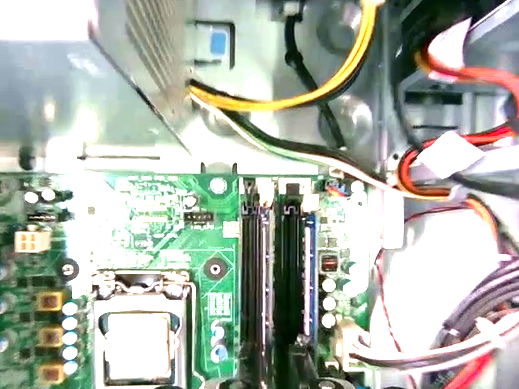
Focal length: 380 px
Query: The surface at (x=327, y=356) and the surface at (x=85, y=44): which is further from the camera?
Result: The surface at (x=327, y=356).
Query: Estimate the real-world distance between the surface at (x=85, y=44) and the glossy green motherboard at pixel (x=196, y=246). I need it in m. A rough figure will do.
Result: 0.15 metres.
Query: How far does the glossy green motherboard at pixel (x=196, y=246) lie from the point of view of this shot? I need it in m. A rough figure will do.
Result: 0.19 metres.
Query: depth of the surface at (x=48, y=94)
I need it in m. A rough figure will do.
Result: 0.08 metres.
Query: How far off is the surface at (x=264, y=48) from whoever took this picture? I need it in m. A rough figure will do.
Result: 0.21 metres.
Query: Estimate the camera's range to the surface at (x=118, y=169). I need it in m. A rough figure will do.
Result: 0.20 metres.
